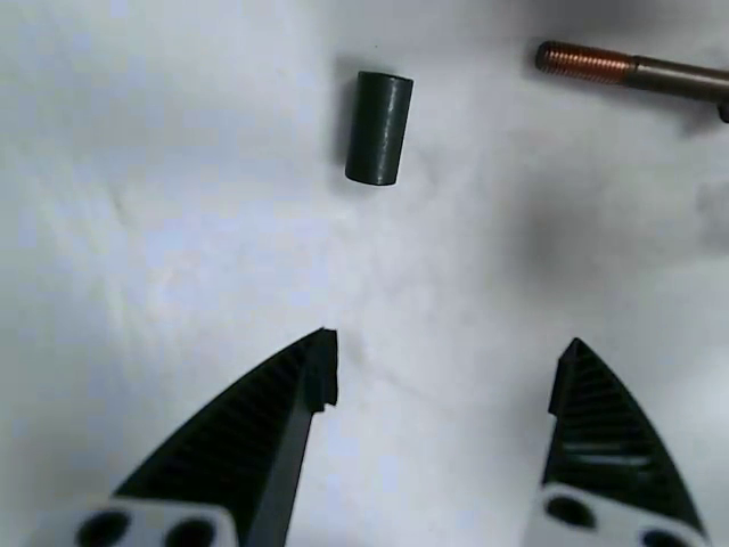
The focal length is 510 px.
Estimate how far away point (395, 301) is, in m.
0.209
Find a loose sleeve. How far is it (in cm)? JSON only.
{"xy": [379, 128], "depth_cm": 16.3}
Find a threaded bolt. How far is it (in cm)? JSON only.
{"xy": [627, 71], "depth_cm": 16.3}
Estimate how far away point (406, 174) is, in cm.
19.2
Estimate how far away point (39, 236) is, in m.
0.204
